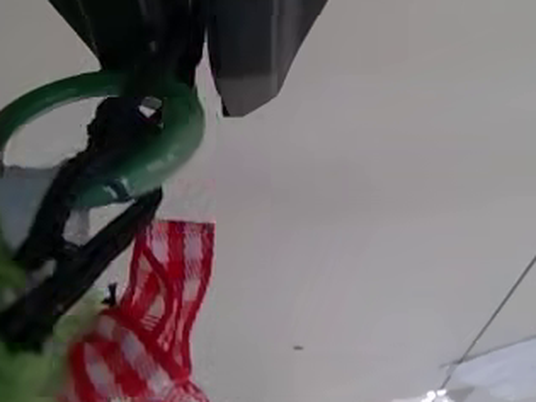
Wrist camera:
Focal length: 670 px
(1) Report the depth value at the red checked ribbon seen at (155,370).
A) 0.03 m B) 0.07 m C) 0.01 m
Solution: B
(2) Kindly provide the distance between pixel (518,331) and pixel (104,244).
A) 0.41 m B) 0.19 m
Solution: A
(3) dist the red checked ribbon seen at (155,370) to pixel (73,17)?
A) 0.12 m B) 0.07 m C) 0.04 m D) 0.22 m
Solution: C
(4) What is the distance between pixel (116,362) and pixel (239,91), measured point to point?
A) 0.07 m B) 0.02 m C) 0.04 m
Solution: C
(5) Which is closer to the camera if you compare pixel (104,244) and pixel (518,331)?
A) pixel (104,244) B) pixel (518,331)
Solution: A
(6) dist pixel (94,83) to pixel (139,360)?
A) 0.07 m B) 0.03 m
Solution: B
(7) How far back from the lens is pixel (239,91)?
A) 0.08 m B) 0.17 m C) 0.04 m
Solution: A
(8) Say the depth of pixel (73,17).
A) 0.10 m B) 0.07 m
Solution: B
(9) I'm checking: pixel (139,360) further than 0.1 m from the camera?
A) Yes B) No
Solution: B
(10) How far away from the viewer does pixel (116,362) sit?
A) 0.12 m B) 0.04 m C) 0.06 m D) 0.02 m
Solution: C
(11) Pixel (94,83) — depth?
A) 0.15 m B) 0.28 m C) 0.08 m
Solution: C
